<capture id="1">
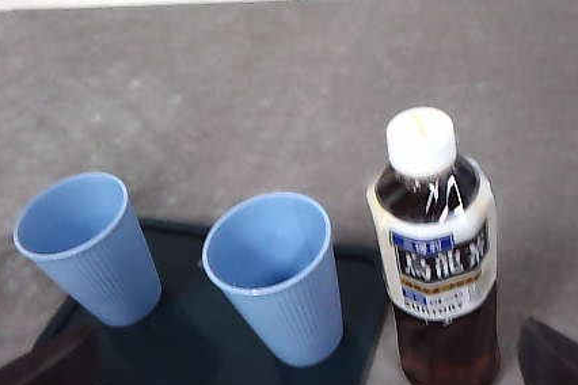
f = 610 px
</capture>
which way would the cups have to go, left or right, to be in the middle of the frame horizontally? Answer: right
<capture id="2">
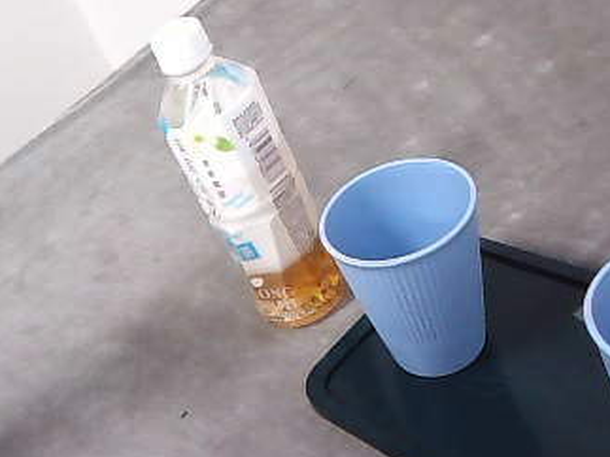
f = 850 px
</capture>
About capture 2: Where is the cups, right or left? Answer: right
